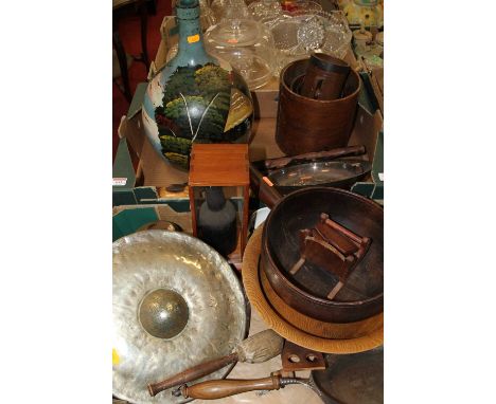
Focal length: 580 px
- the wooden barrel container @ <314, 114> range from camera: 1.214m
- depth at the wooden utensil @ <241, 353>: 0.936m
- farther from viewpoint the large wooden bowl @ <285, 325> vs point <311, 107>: Point <311, 107>
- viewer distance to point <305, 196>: 0.996m
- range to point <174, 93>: 1.092m
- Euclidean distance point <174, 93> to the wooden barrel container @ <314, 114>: 0.306m
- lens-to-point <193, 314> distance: 0.956m
